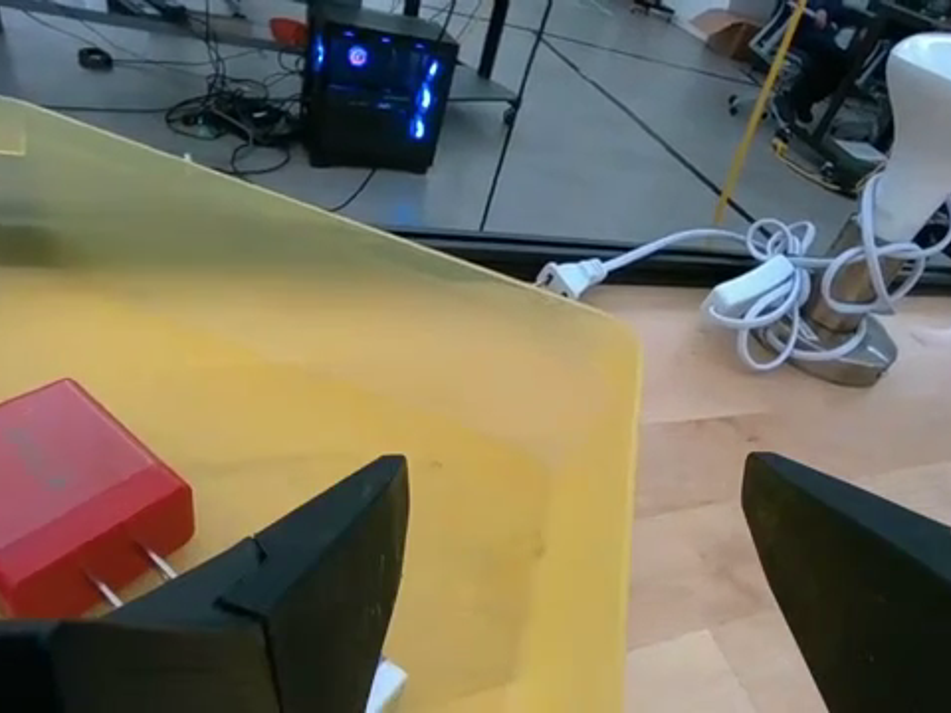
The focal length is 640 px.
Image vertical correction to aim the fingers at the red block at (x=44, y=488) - Down
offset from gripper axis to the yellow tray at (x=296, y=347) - 10.0cm to the left, 2.8cm down
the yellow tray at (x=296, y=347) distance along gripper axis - 15.1cm
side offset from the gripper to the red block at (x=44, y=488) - 12.7cm to the left
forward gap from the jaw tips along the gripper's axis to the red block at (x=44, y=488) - 4.1cm
